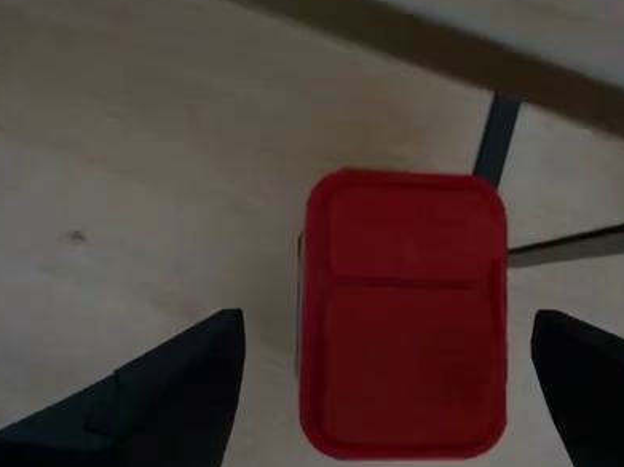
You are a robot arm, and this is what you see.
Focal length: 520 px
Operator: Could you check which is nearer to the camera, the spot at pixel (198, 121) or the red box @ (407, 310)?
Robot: The red box @ (407, 310)
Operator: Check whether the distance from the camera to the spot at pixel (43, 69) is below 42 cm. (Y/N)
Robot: Y
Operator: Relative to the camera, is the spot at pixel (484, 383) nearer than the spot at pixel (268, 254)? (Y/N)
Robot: Y
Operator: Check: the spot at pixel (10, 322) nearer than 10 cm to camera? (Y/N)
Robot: N
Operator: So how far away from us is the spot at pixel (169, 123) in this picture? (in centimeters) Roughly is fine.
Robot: 20 cm
